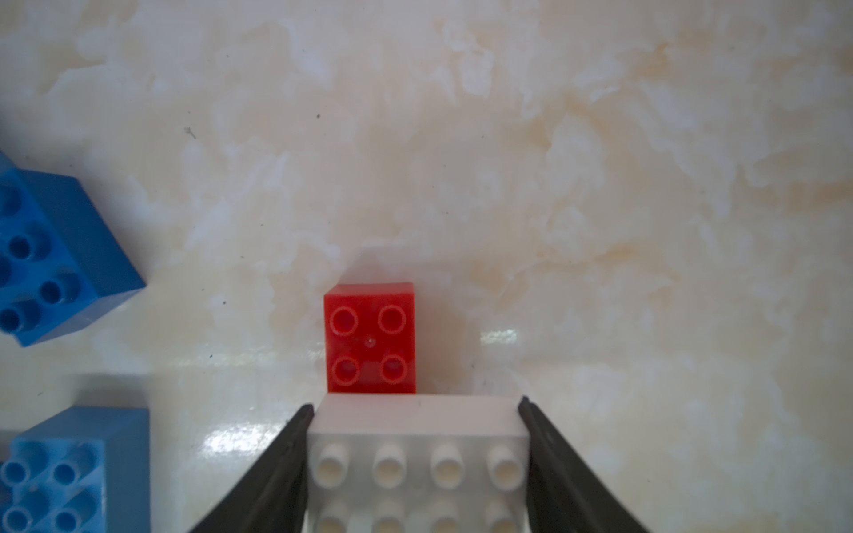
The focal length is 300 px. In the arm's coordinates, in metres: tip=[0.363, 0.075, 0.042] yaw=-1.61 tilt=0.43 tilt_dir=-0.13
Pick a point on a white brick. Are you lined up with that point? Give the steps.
White brick: at (418, 456)
Where the gripper would land: (419, 428)
Gap right in the image ~ 0.000 m
Gap up in the image ~ 0.005 m (measured parallel to the ground, though from here the point appears below the landing spot)
Image right, in the arm's axes = (cos(yaw), sin(yaw)) = (cos(-1.61), sin(-1.61)) = (-0.039, -0.999)
Image up, in the arm's axes = (-sin(yaw), cos(yaw)) = (0.999, -0.039)
Move = gap right * image right + gap up * image up = 0.000 * (-0.039, -0.999) + 0.005 * (0.999, -0.039) = (0.005, 0.000) m
Goal = tip + move = (0.363, 0.075) + (0.005, 0.000) = (0.368, 0.075) m
Distance to move = sqrt(0.005**2 + 0.000**2) = 0.005 m
Lined up (within 0.02 m)? 0.005 < 0.02, so yes
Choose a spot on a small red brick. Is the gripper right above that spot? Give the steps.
Small red brick: at (369, 338)
Where the gripper would land: (419, 428)
Gap right in the image ~ -0.017 m
Gap up in the image ~ 0.024 m
Image right, in the arm's axes = (cos(yaw), sin(yaw)) = (cos(-1.61), sin(-1.61)) = (-0.039, -0.999)
Image up, in the arm's axes = (-sin(yaw), cos(yaw)) = (0.999, -0.039)
Move = gap right * image right + gap up * image up = -0.017 * (-0.039, -0.999) + 0.024 * (0.999, -0.039) = (0.025, 0.016) m
Goal = tip + move = (0.363, 0.075) + (0.025, 0.016) = (0.388, 0.091) m
Distance to move = sqrt(0.025**2 + 0.016**2) = 0.030 m
Lined up (within 0.02 m)? 0.030 >= 0.02, so no
